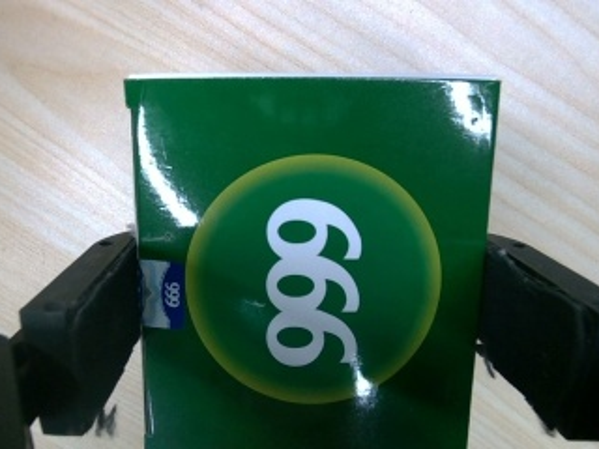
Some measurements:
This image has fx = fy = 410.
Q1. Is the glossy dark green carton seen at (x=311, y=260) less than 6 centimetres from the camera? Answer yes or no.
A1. no

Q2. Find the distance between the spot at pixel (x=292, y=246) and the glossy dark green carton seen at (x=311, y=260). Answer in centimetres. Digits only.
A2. 0.5

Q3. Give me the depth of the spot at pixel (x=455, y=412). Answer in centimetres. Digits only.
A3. 8.6

